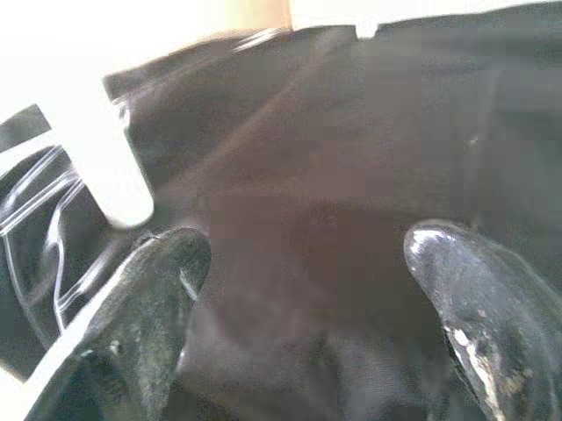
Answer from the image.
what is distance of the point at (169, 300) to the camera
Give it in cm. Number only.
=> 7.6
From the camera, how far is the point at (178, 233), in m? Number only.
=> 0.091
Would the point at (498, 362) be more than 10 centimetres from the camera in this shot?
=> No
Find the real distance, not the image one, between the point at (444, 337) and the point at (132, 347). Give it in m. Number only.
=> 0.082
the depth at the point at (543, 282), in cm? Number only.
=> 6.3
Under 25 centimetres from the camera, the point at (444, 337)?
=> Yes
